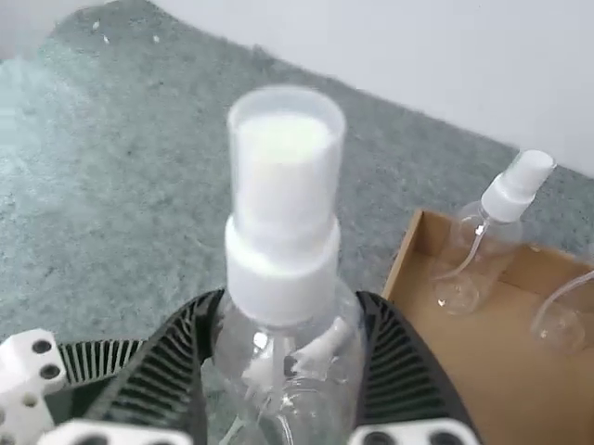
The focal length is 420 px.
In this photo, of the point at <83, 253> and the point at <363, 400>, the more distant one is the point at <83, 253>.
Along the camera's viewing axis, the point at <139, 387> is 3.5in out.
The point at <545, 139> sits 19.5in from the camera.
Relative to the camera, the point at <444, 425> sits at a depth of 3.1in.
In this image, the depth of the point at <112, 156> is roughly 18.6in.
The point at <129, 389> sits 3.5in from the camera.
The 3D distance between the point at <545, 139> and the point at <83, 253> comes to 20.5in.
